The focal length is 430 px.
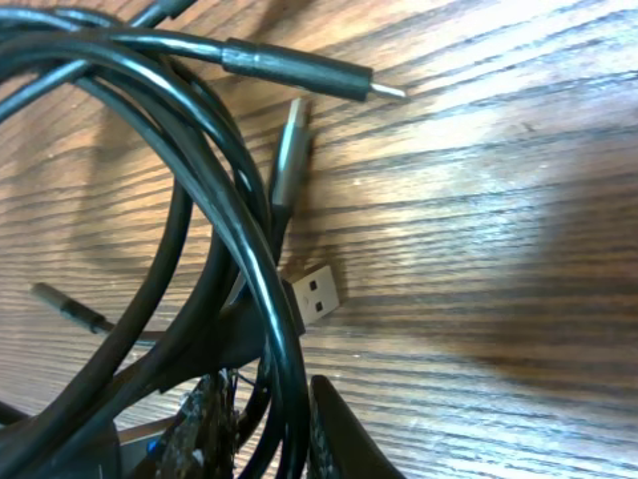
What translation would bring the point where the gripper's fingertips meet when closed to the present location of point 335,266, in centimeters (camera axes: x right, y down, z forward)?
(1.3, -2.7, 2.4)

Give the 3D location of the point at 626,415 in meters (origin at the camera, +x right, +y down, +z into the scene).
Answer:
(0.062, 0.036, 0.092)

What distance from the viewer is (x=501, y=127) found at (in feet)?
0.310

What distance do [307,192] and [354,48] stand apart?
0.038 meters

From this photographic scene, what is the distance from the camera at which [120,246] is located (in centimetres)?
16.3

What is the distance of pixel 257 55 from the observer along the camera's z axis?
0.312 ft

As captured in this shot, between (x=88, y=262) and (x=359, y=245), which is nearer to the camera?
(x=359, y=245)

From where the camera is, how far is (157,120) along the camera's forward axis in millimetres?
94

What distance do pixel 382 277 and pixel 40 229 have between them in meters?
0.167

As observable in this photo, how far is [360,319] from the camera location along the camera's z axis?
118 millimetres

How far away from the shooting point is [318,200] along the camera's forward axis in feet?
0.387

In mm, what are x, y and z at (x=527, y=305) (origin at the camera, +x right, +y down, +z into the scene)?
(45, 14, 98)

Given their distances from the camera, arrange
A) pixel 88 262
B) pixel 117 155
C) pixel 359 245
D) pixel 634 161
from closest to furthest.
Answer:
pixel 634 161 < pixel 359 245 < pixel 117 155 < pixel 88 262

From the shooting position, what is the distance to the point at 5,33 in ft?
0.355

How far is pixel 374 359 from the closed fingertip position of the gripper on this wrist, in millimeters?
33

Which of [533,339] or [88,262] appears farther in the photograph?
[88,262]

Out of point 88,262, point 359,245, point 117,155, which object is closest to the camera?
point 359,245

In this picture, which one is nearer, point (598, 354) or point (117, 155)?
point (598, 354)

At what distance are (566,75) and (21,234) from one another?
22.8 cm

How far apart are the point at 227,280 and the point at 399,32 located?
7.0 cm

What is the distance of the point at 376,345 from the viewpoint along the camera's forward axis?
116mm

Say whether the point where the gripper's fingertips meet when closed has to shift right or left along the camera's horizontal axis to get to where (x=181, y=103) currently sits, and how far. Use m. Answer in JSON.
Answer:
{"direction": "left", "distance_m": 0.021}

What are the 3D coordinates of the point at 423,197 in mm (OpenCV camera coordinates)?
(24, -10, 105)

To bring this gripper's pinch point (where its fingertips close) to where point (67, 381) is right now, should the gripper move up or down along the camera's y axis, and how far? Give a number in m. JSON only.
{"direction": "down", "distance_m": 0.035}

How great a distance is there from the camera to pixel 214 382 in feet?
0.270

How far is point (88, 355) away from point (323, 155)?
149 millimetres

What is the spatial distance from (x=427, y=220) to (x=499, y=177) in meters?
0.018
